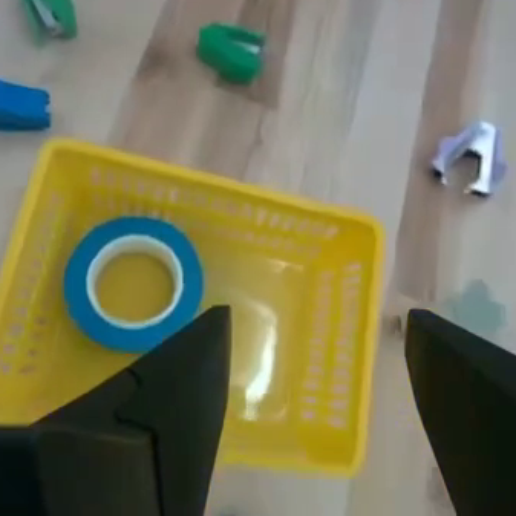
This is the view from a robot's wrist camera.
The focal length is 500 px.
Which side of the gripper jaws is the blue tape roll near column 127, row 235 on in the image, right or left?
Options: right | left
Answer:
left
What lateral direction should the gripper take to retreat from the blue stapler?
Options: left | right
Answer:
right
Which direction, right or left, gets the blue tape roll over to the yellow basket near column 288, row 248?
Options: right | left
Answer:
right
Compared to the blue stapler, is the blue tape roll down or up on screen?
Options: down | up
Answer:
down
